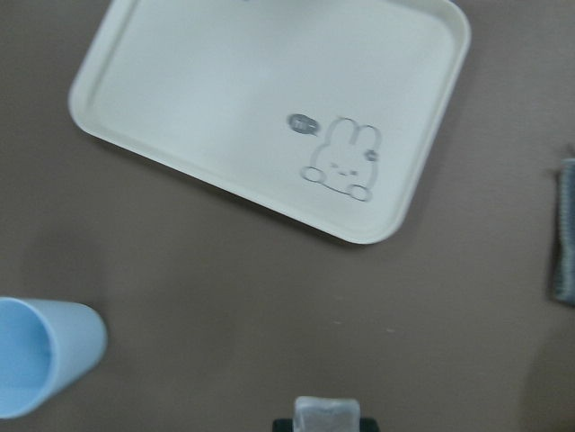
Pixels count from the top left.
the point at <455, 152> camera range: 0.343 m
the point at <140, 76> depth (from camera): 0.377 m
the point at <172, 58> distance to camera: 0.377 m
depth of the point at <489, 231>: 0.332 m
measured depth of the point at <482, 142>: 0.342 m
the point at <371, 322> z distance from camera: 0.331 m
